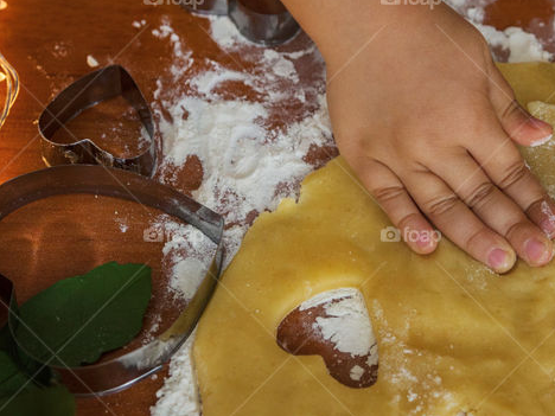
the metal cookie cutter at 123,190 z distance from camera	530 mm.
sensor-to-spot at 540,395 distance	484 mm.
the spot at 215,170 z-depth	545 mm.
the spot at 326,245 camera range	517 mm.
